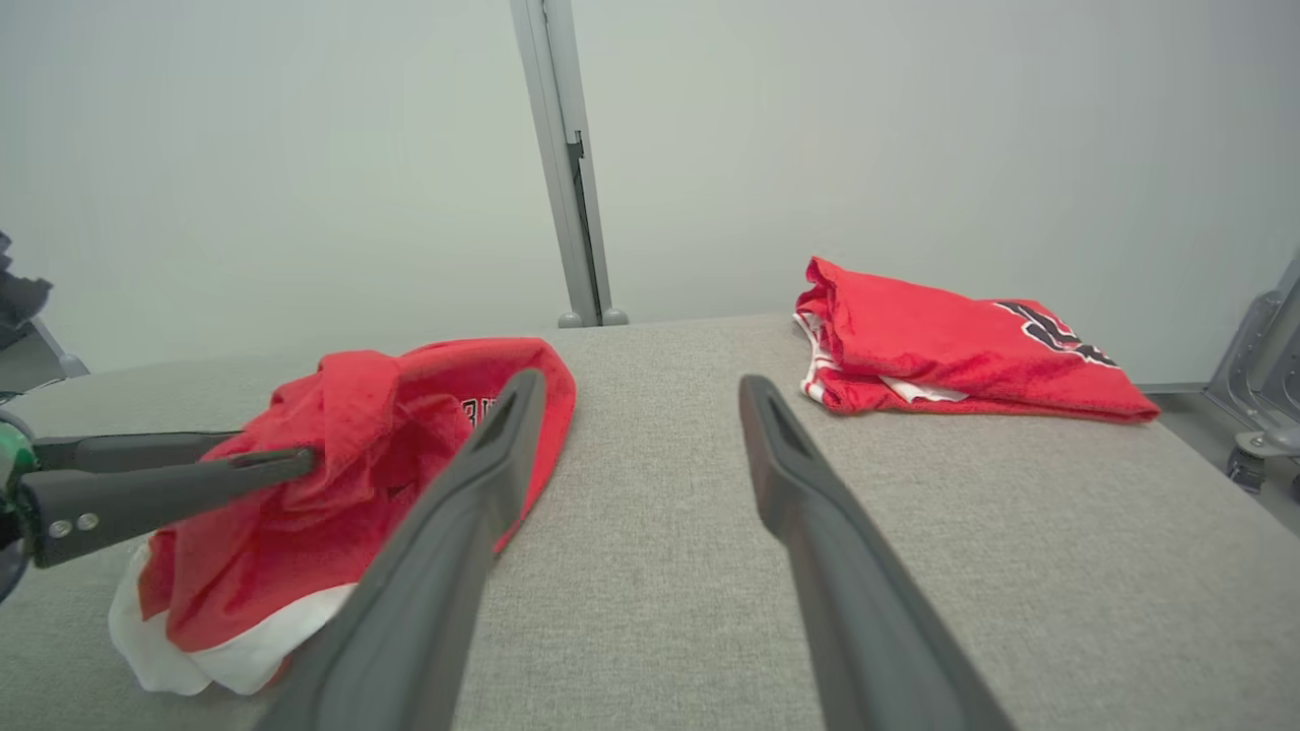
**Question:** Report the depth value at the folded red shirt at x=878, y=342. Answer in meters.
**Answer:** 0.327

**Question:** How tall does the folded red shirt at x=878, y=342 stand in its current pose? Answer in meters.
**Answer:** 0.041

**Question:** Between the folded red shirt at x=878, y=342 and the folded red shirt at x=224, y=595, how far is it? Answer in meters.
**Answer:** 0.364

